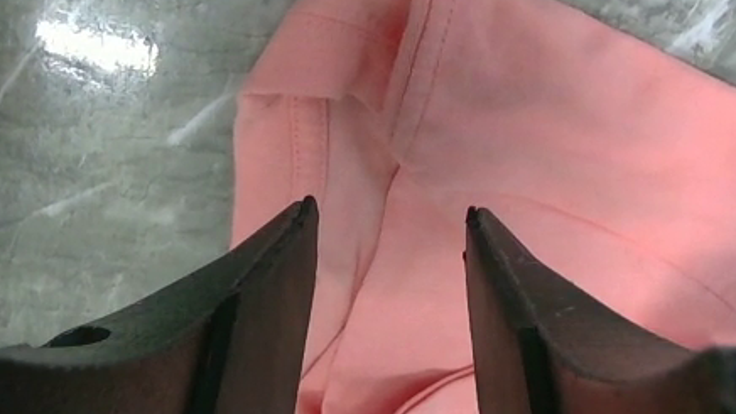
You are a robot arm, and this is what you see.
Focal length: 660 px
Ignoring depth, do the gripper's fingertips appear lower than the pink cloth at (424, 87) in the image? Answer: yes
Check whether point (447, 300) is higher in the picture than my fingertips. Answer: no
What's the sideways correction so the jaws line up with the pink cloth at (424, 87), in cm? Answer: 0.8 cm right
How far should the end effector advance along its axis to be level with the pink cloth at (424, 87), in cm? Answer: 5.2 cm
